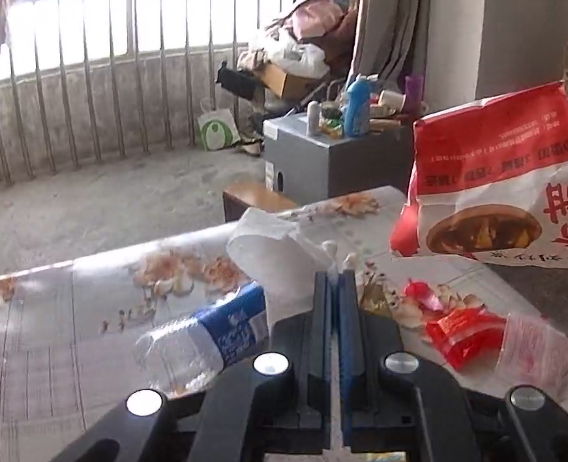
So how far away from us is the spot at pixel (x=164, y=263) in this picture in centimetres?
Answer: Seen from the camera, the spot at pixel (x=164, y=263) lies at a depth of 52.9 centimeters.
The spot at pixel (x=237, y=57) or the spot at pixel (x=378, y=205): which one is nearer the camera?
Answer: Between the spot at pixel (x=237, y=57) and the spot at pixel (x=378, y=205), the one more in the foreground is the spot at pixel (x=378, y=205).
Is the spot at pixel (x=307, y=231) out past 100 centimeters from the camera? Write 1 for yes and 0 for no.
Answer: 0
Quick one: the spot at pixel (x=33, y=323) or the spot at pixel (x=409, y=102), which is farther out from the camera?
Answer: Between the spot at pixel (x=409, y=102) and the spot at pixel (x=33, y=323), the object deeper in the scene is the spot at pixel (x=409, y=102).
What is the distance between the camera and the spot at pixel (x=55, y=374) in centimetres?
Answer: The distance between the camera and the spot at pixel (x=55, y=374) comes out to 35.9 centimeters.
How long would a straight line from the spot at pixel (x=237, y=57) to the spot at pixel (x=409, y=102) be in centimetres?
Answer: Taking depth into account, the spot at pixel (x=237, y=57) and the spot at pixel (x=409, y=102) are 123.5 centimeters apart.
How far would I have to move to get from the spot at pixel (x=164, y=263) to the spot at pixel (x=378, y=205) in a straight line in centimetres?
Answer: The segment joining the spot at pixel (x=164, y=263) and the spot at pixel (x=378, y=205) has a length of 34.9 centimeters.
